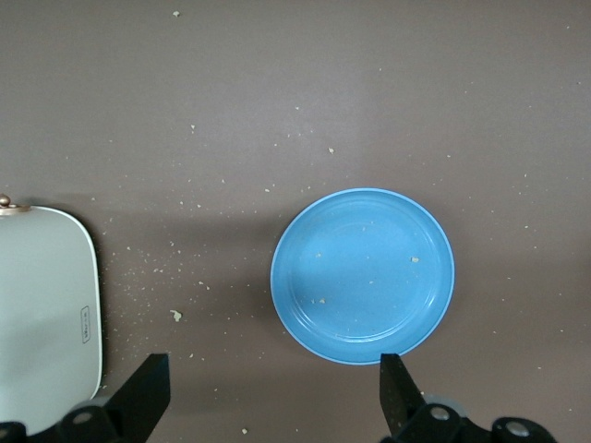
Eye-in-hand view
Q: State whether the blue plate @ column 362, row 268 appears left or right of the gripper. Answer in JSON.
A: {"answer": "right"}
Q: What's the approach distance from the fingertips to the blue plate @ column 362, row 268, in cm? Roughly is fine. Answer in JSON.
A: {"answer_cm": 24}
